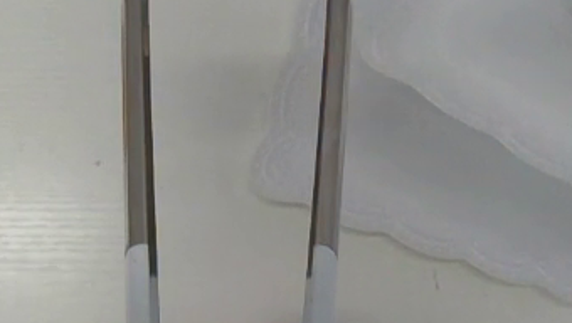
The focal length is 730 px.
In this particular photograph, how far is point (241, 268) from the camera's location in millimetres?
446

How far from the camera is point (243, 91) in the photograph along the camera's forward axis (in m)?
0.465

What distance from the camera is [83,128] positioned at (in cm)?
43.6

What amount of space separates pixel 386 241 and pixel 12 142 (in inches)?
9.45

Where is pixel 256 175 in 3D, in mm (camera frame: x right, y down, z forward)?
(-19, 10, 458)

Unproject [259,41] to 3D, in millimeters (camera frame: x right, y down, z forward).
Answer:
(-17, -75, 472)

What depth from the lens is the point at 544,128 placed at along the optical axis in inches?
13.84

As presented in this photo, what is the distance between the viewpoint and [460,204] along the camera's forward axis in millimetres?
481

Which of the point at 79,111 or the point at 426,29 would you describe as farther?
the point at 79,111

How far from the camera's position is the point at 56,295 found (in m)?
0.416

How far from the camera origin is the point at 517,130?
1.136 ft

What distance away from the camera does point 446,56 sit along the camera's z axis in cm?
34.6

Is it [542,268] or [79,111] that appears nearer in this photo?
[79,111]

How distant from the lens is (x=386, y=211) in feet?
1.533

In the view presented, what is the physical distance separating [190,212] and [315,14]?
0.498 feet

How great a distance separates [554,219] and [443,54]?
0.205m

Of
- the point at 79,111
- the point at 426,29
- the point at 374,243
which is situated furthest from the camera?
the point at 374,243

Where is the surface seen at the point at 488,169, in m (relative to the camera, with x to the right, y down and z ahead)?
(0.133, 0.006, 0.491)

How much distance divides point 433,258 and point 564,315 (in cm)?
10.3

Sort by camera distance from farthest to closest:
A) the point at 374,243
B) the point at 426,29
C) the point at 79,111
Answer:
1. the point at 374,243
2. the point at 79,111
3. the point at 426,29

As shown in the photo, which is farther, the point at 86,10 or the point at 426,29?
the point at 86,10

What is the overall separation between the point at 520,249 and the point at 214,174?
20.8 centimetres

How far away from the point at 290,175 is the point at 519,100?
15.3 cm
